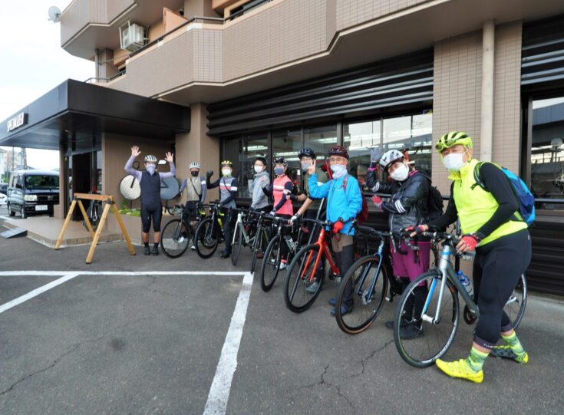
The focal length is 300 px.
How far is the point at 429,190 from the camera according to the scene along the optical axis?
309cm

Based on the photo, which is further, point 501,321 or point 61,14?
point 61,14

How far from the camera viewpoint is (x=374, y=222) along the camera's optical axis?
5562mm

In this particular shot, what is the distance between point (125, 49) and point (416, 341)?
13.2 meters

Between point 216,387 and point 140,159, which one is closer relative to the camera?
point 216,387

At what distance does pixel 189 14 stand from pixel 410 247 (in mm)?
9645

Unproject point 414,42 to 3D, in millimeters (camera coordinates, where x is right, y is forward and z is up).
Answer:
(2305, 5152, 2864)

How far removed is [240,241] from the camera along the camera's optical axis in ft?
18.0

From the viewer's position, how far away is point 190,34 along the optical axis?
7430mm

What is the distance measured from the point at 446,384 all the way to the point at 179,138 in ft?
29.0

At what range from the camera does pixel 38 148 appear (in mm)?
12960

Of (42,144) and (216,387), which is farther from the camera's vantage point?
(42,144)

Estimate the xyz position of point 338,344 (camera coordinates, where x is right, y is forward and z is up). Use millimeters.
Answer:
(554, 2906, -1341)

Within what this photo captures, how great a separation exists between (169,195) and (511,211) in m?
8.65

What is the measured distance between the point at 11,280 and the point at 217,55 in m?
6.15

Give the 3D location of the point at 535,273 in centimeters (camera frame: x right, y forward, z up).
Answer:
(358, 420, -93)

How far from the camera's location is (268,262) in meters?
4.17

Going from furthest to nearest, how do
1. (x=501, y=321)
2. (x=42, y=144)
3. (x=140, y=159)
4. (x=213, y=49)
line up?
(x=42, y=144) > (x=140, y=159) > (x=213, y=49) > (x=501, y=321)

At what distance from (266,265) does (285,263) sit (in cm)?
68

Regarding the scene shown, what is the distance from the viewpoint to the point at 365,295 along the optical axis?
3222 mm

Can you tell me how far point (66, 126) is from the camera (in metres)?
8.16

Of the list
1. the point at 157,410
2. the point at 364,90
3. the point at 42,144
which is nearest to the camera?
the point at 157,410

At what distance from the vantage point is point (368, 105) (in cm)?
592
